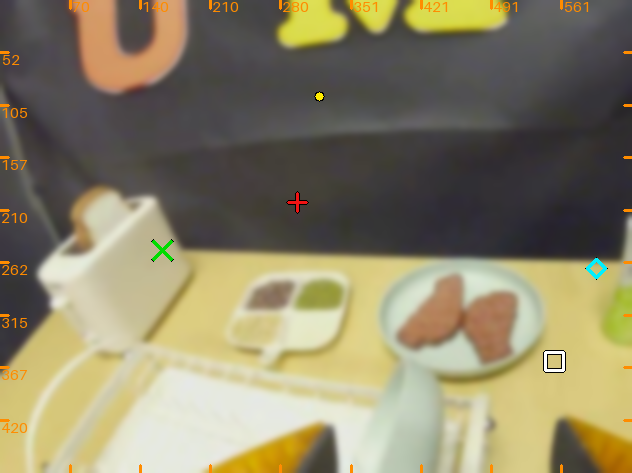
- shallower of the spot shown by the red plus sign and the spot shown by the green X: the spot shown by the green X
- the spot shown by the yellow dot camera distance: 677 millimetres
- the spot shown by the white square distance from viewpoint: 405 millimetres
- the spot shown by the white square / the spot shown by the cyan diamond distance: 207 millimetres
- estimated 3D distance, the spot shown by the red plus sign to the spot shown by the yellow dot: 228 millimetres
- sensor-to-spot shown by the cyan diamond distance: 517 millimetres
